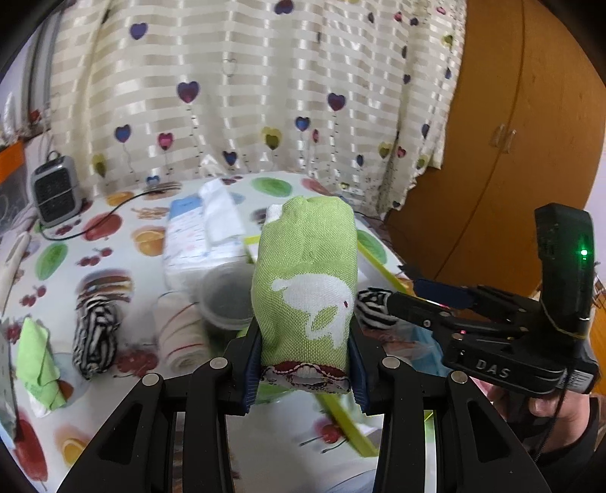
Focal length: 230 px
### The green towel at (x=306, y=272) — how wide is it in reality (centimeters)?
4.8

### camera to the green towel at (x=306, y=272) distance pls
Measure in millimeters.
106

